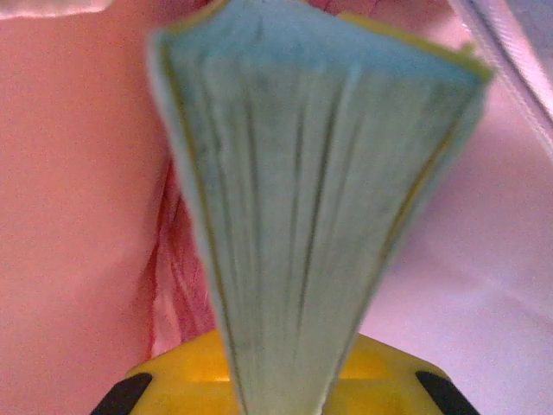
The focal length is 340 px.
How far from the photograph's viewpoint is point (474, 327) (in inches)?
5.83

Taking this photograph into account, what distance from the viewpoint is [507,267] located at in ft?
0.439

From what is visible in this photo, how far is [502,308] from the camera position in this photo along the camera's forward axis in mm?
139

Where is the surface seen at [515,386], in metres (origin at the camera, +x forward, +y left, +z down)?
(0.141, -0.100, 0.074)

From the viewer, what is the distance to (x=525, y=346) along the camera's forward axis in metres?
0.136

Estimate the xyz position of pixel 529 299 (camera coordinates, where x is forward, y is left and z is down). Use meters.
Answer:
(0.132, -0.099, 0.035)

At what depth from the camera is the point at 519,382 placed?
14.0cm

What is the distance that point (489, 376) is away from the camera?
148mm

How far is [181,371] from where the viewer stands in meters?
0.064

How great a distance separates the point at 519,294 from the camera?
133 millimetres

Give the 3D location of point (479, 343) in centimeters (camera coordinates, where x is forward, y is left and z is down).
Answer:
(14.8, -8.9, 5.9)

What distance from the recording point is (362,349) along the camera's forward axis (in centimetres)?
7.1
